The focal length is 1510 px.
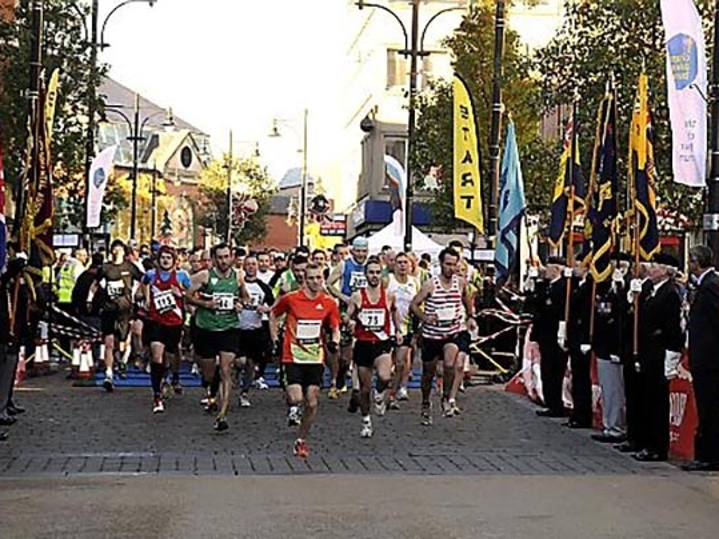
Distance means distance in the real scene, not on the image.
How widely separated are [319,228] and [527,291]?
130 ft

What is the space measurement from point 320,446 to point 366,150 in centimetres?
5973

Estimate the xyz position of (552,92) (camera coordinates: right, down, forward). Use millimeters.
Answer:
(3802, -3475, 29711)

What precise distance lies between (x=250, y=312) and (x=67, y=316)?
5.61 meters

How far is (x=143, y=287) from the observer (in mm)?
20586

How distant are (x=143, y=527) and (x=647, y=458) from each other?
6.21m

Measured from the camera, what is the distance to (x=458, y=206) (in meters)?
26.4

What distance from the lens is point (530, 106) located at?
33806 mm

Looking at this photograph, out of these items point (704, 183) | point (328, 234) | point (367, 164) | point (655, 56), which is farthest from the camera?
point (367, 164)

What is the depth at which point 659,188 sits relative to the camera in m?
28.4

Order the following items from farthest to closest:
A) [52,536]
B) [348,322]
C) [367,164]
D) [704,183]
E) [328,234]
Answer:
[367,164] → [328,234] → [348,322] → [704,183] → [52,536]

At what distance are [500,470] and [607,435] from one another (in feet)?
9.71

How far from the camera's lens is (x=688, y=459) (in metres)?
14.6

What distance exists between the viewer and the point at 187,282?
19.6m

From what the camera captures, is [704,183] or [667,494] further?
[704,183]

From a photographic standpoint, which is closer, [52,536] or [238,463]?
[52,536]

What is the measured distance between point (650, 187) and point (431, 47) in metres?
52.1

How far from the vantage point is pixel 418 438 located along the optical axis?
16.2 m

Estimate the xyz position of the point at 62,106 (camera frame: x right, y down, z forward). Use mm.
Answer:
(-6563, -3605, 33194)

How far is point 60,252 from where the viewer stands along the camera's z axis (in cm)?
3056

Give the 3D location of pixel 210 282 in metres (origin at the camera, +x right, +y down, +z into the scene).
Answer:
(-1.73, 0.15, 17.43)

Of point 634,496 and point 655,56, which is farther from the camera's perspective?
point 655,56

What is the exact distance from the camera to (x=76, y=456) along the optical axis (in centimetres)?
1419
